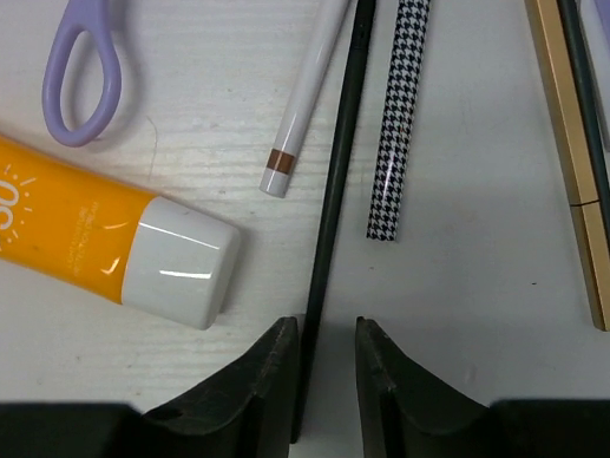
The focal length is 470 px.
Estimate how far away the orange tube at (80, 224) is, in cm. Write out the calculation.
Actual span ≈ 3.3 cm
Edge pixels: (59, 279), (99, 177)
Span in the image = √((99 - 59)² + (279 - 177)²) = 110 px
Distance = focal length · actual span / span in the image = 470 · 3.3 / 110 = 14.1 cm
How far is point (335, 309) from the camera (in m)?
0.150
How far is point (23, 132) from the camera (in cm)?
15.0
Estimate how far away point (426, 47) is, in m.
0.138
